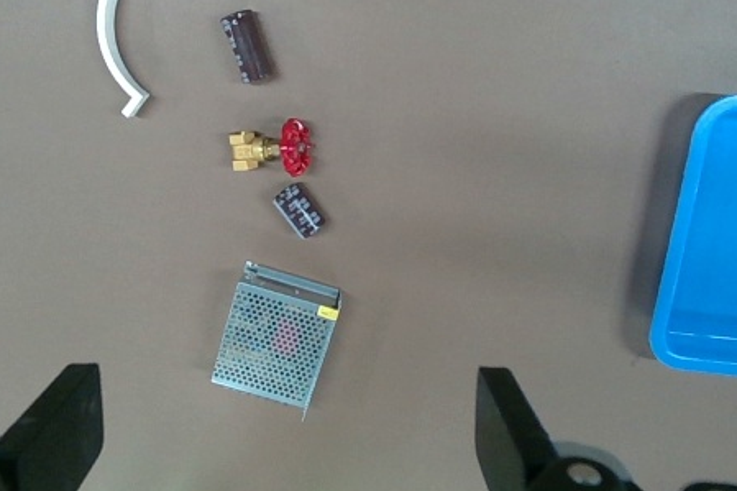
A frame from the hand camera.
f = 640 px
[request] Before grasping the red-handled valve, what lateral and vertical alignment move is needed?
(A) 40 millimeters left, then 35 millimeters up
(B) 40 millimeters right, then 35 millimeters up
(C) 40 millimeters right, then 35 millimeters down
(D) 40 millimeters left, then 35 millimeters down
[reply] A
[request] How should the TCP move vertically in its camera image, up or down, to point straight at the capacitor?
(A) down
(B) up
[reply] B
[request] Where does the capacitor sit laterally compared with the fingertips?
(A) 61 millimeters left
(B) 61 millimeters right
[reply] A
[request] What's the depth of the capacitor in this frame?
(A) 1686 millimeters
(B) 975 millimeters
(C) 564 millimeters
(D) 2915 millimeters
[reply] C
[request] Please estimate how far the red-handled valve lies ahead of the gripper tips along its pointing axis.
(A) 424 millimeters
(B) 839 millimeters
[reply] A
